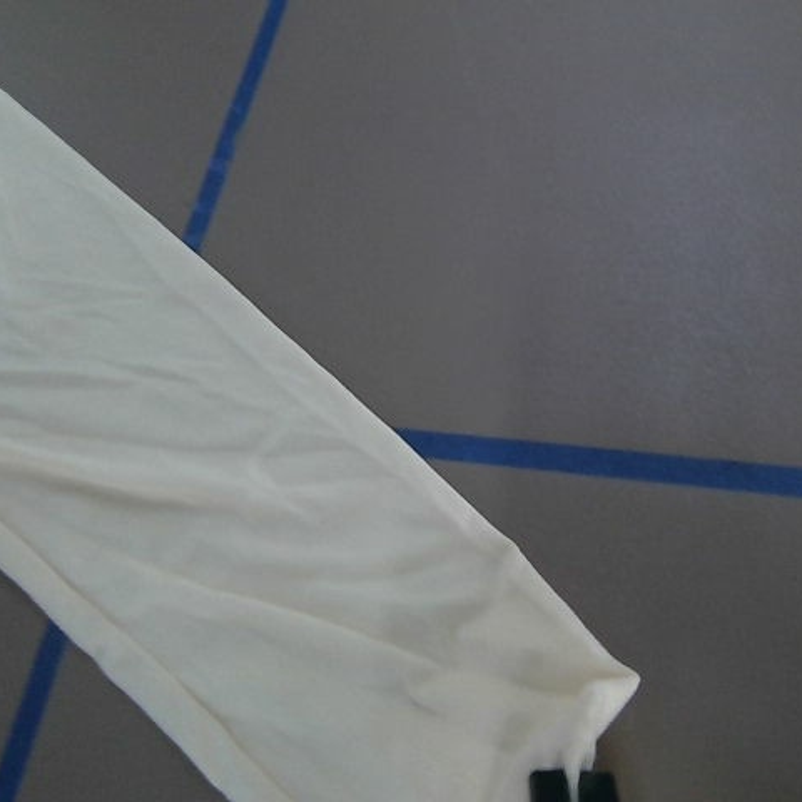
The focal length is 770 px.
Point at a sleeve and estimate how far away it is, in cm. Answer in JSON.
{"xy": [268, 553], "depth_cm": 26.6}
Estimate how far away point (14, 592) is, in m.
0.275
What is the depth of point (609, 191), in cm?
30.4
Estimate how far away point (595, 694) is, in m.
0.232
